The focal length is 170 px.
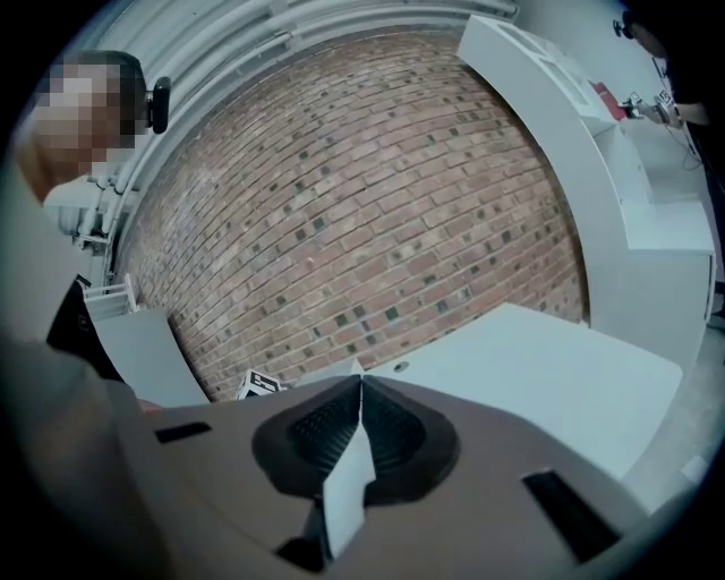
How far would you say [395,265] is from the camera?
0.58 m

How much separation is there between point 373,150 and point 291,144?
342 mm

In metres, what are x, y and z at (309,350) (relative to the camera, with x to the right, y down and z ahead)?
(-0.223, 0.239, 0.651)

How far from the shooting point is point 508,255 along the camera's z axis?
1.779 feet

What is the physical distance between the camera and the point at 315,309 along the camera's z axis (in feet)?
2.05

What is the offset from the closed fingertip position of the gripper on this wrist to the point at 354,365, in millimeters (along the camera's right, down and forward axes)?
(-32, 202, 455)

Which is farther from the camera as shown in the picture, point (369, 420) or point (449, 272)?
point (449, 272)

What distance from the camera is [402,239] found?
1.859 feet

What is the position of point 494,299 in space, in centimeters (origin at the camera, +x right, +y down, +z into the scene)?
(49.9, 3.1, 56.8)

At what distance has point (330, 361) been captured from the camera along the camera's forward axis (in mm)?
651

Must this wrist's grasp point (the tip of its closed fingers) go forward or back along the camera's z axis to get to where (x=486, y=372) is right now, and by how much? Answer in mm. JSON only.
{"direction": "forward", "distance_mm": 237}

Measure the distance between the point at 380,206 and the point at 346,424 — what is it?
606mm

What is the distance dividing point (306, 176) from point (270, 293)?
48.0 cm

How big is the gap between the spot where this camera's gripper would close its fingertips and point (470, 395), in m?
0.36

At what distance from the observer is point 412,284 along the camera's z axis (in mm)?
585

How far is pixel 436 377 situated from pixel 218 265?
966 millimetres

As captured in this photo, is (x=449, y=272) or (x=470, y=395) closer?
(x=470, y=395)

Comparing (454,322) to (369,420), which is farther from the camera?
(454,322)

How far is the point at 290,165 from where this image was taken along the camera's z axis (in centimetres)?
55.5

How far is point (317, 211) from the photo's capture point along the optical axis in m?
0.57

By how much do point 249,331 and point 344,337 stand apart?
437 millimetres

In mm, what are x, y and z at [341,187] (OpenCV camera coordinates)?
(-85, -374, 556)

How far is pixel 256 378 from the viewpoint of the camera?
0.23 metres

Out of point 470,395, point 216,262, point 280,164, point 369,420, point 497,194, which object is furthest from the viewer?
point 216,262

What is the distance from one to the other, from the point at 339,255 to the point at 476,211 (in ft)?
1.75

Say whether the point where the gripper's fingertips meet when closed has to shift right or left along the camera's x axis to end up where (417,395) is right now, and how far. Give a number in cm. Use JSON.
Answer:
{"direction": "right", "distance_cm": 3.4}

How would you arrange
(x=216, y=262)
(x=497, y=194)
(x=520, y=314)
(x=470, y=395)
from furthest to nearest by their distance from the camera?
(x=216, y=262)
(x=497, y=194)
(x=520, y=314)
(x=470, y=395)
